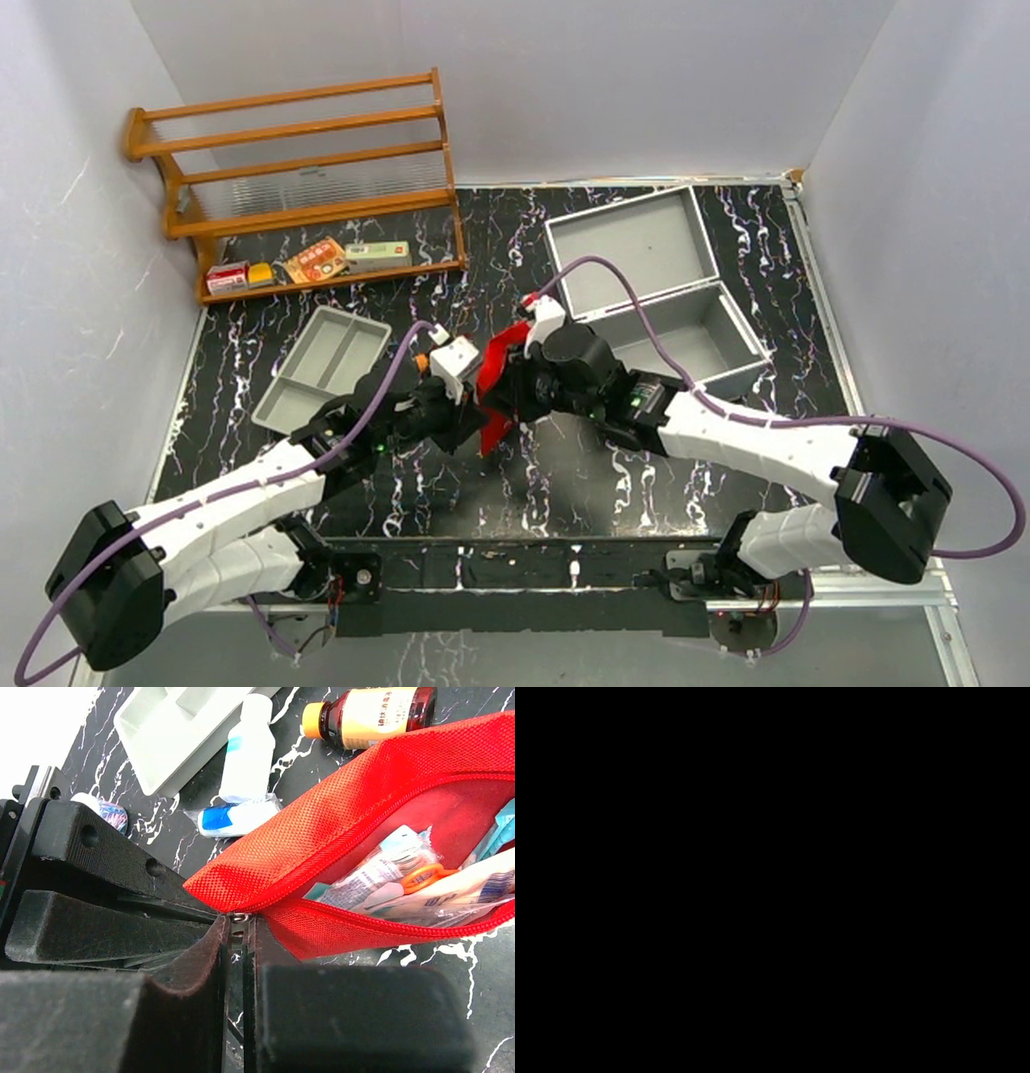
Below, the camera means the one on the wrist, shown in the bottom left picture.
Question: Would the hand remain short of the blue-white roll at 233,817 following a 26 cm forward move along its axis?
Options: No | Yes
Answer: No

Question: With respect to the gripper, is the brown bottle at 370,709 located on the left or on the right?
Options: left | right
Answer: right

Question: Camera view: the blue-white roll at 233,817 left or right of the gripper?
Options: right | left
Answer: left

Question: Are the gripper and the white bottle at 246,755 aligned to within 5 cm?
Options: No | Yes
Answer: Yes

